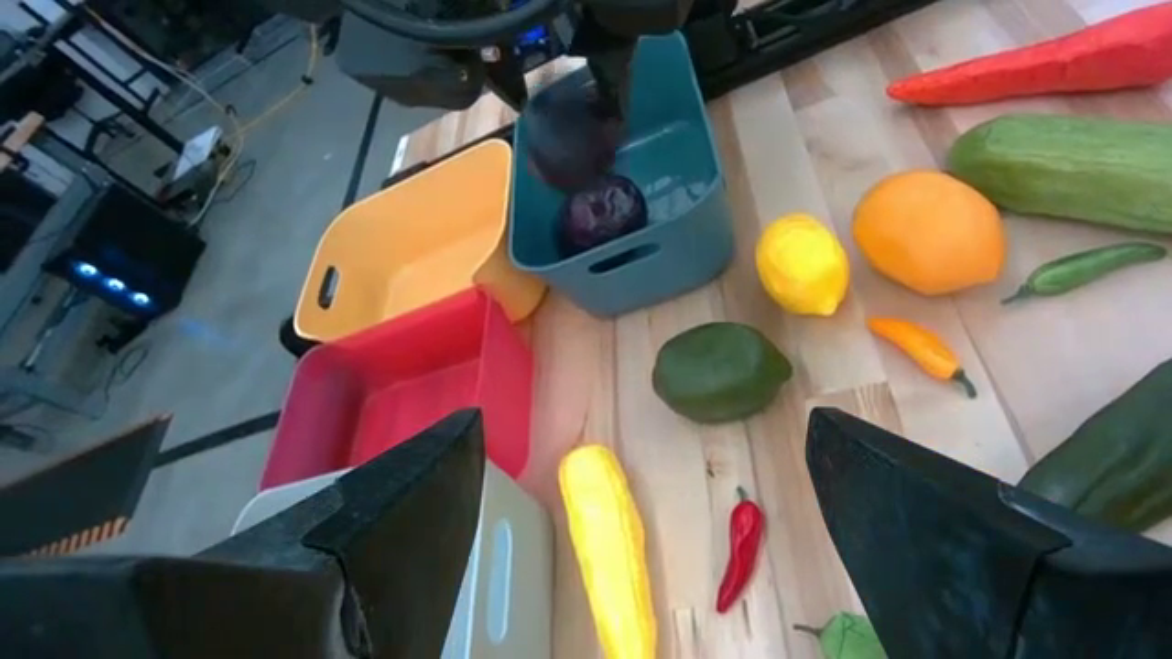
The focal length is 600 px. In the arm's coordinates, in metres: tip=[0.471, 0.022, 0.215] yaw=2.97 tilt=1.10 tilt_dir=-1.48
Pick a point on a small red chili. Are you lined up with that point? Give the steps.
Small red chili: at (742, 546)
Going straight down, the gripper lands at: (840, 657)
Offset right in the image ≈ -0.032 m
Offset up in the image ≈ 0.051 m
Image right, in the arm's axes = (cos(yaw), sin(yaw)) = (cos(2.97), sin(2.97)) = (-0.985, 0.171)
Image up, in the arm's axes = (-sin(yaw), cos(yaw)) = (-0.171, -0.985)
Move = offset right × image right + offset up × image up = -0.032 × (-0.985, 0.171) + 0.051 × (-0.171, -0.985) = (0.023, -0.056) m
Goal = tip + move = (0.471, 0.022) + (0.023, -0.056) = (0.494, -0.034) m
Distance to move = √(0.023² + (-0.056)²) = 0.061 m
Lined up (within 0.02 m)? 0.061 ≥ 0.02, so no
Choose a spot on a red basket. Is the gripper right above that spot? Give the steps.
Red basket: at (394, 394)
Going straight down, the gripper lands at: (840, 657)
Offset right in the image ≈ -0.297 m
Offset up in the image ≈ 0.221 m
Image right, in the arm's axes = (cos(yaw), sin(yaw)) = (cos(2.97), sin(2.97)) = (-0.985, 0.171)
Image up, in the arm's axes = (-sin(yaw), cos(yaw)) = (-0.171, -0.985)
Move = offset right × image right + offset up × image up = -0.297 × (-0.985, 0.171) + 0.221 × (-0.171, -0.985) = (0.255, -0.268) m
Goal = tip + move = (0.471, 0.022) + (0.255, -0.268) = (0.726, -0.246) m
Distance to move = √(0.255² + (-0.268)²) = 0.370 m
Lined up (within 0.02 m)? 0.370 ≥ 0.02, so no
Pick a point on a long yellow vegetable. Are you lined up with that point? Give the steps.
Long yellow vegetable: at (608, 548)
Going straight down, the gripper lands at: (840, 657)
Offset right in the image ≈ -0.095 m
Offset up in the image ≈ 0.054 m
Image right, in the arm's axes = (cos(yaw), sin(yaw)) = (cos(2.97), sin(2.97)) = (-0.985, 0.171)
Image up, in the arm's axes = (-sin(yaw), cos(yaw)) = (-0.171, -0.985)
Move = offset right × image right + offset up × image up = -0.095 × (-0.985, 0.171) + 0.054 × (-0.171, -0.985) = (0.084, -0.069) m
Goal = tip + move = (0.471, 0.022) + (0.084, -0.069) = (0.555, -0.047) m
Distance to move = √(0.084² + (-0.069)²) = 0.109 m
Lined up (within 0.02 m)? 0.109 ≥ 0.02, so no
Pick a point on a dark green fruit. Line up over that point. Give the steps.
Dark green fruit: at (722, 368)
Going straight down, the gripper lands at: (840, 657)
Offset right in the image ≈ -0.020 m
Offset up in the image ≈ 0.134 m
Image right, in the arm's axes = (cos(yaw), sin(yaw)) = (cos(2.97), sin(2.97)) = (-0.985, 0.171)
Image up, in the arm's axes = (-sin(yaw), cos(yaw)) = (-0.171, -0.985)
Move = offset right × image right + offset up × image up = -0.020 × (-0.985, 0.171) + 0.134 × (-0.171, -0.985) = (-0.003, -0.135) m
Goal = tip + move = (0.471, 0.022) + (-0.003, -0.135) = (0.468, -0.113) m
Distance to move = √((-0.003)² + (-0.135)²) = 0.135 m
Already lined up (within 0.02 m)? 0.135 ≥ 0.02, so no
